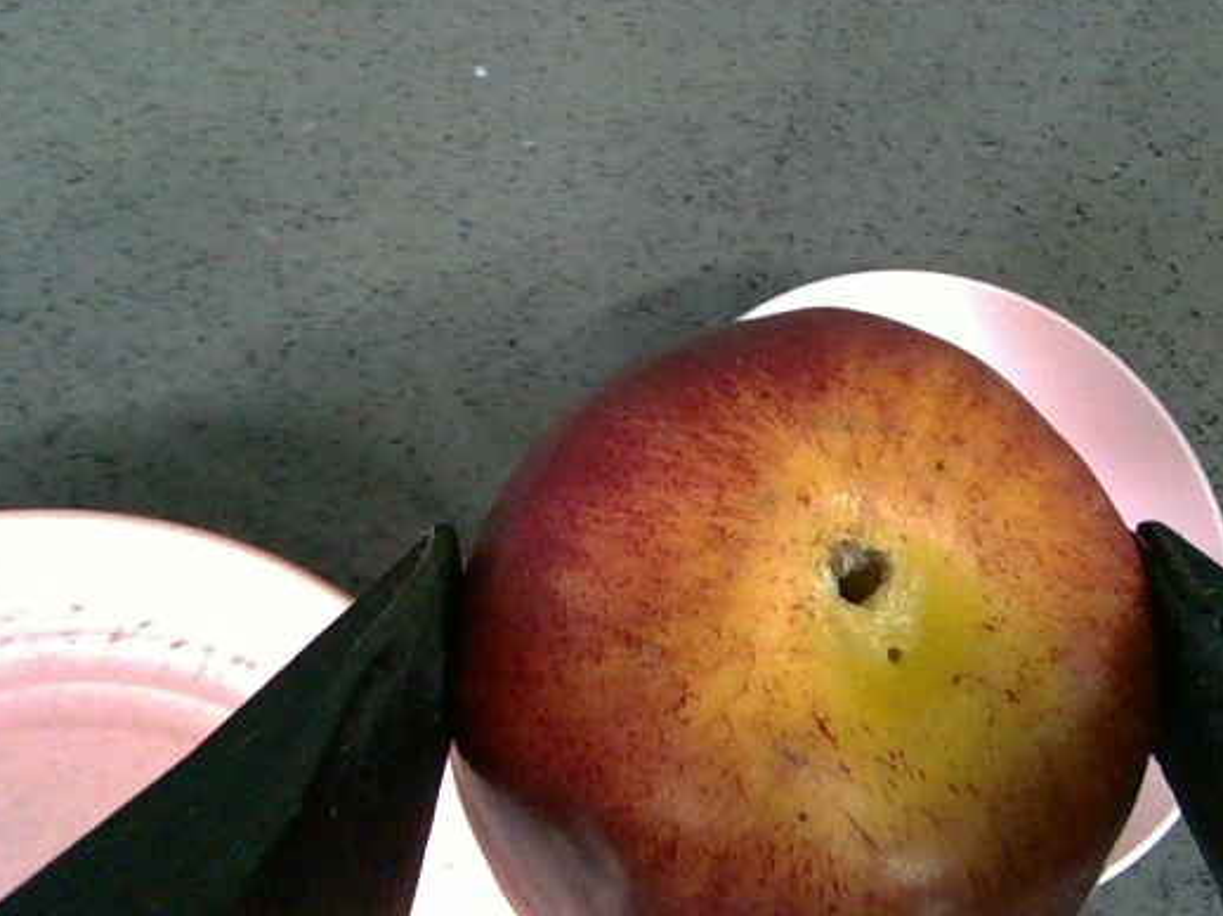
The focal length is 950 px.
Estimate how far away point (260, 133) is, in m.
0.244
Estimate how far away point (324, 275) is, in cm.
22.9
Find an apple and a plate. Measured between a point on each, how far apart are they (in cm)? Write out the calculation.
Apple: at (806, 626), depth ≈ 8.0 cm
Plate: at (1068, 374), depth ≈ 19.9 cm
Difference in the image plane ≈ 7.2 cm
Depth difference = 19.9 − 8.0 = 11.9 cm
Distance = √(difference in the image plane² + depth difference²) = √(7.2² + 11.9²) = 13.9 cm
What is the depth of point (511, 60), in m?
0.262
